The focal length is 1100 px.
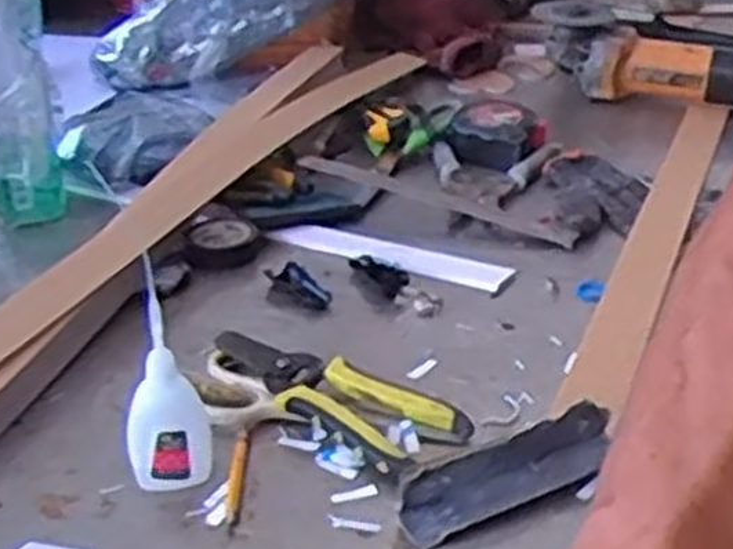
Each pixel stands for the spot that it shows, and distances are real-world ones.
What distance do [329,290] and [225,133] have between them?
0.222m

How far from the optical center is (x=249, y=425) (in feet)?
2.153

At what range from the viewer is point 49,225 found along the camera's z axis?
3.051 feet

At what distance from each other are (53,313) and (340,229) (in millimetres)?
269

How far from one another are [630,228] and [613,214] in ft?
0.057

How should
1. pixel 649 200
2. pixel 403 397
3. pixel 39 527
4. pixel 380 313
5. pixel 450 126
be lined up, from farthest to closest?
1. pixel 450 126
2. pixel 649 200
3. pixel 380 313
4. pixel 403 397
5. pixel 39 527

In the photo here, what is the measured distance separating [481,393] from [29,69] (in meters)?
0.450

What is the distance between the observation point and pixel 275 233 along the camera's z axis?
884 millimetres

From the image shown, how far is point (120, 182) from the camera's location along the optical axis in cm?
97.7

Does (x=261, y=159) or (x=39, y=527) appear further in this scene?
(x=261, y=159)

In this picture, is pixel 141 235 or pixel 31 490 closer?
pixel 31 490

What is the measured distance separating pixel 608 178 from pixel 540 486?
42.4 centimetres

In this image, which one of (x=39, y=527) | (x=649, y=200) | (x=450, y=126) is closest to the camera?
(x=39, y=527)

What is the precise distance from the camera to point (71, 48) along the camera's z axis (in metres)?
1.458

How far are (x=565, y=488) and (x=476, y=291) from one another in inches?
9.23

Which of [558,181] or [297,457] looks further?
[558,181]

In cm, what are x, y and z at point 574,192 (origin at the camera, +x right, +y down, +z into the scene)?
(17.4, -6.9, 92.7)

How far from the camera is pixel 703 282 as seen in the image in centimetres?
33.5

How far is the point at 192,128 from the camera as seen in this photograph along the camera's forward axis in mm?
1020

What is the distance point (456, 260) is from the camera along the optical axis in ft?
2.781

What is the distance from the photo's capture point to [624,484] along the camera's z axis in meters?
0.303

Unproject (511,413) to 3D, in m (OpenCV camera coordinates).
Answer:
(0.086, 0.083, 0.667)

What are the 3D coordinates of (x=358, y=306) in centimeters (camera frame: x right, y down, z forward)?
(-0.6, 2.3, 79.6)
